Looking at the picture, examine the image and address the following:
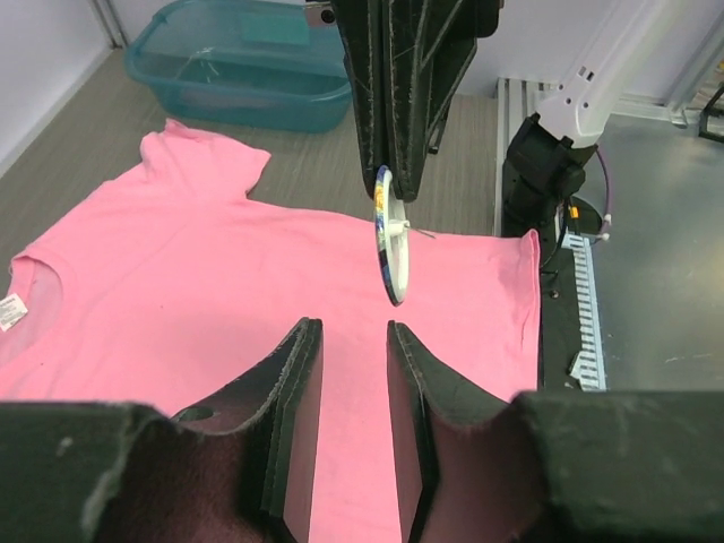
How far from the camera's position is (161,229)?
0.583 m

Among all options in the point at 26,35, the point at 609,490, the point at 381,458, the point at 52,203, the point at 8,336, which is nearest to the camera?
the point at 609,490

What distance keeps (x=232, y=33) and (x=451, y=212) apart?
52.3cm

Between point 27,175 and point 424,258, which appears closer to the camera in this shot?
point 424,258

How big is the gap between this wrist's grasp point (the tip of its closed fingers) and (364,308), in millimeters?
377

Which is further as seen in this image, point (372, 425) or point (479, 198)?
point (479, 198)

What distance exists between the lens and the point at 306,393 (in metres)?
0.101

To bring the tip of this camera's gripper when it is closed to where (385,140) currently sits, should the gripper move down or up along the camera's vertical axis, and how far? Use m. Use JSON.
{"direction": "up", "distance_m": 0.059}

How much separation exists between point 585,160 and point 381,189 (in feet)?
1.487

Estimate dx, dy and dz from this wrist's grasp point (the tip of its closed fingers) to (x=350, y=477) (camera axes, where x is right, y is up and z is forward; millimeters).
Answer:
(-9, -178, 277)

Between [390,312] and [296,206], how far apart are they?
0.205 meters

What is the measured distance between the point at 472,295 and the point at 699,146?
1.626 feet

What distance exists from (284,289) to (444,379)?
45.9 centimetres

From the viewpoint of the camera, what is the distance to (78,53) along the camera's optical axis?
77.9cm

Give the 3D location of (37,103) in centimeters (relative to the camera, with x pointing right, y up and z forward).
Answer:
(-53.1, 27.8, 71.7)

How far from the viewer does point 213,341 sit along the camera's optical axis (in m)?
0.499

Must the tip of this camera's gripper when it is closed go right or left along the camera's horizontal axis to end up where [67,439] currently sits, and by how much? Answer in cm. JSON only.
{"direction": "left", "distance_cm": 1.8}

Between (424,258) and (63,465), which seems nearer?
(63,465)

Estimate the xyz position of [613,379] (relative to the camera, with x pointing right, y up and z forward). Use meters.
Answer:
(0.279, -0.117, 0.489)

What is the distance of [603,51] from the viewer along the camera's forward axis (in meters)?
0.417

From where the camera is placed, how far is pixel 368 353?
496 mm

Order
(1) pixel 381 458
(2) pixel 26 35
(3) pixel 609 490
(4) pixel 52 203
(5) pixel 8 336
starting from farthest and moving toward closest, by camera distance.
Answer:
(2) pixel 26 35 → (4) pixel 52 203 → (5) pixel 8 336 → (1) pixel 381 458 → (3) pixel 609 490

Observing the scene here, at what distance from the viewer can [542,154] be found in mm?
496

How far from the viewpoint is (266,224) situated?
1.931 ft

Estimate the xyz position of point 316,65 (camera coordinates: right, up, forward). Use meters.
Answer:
(-0.083, 0.370, 0.784)

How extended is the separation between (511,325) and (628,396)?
1.673ft

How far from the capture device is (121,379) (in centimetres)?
47.2
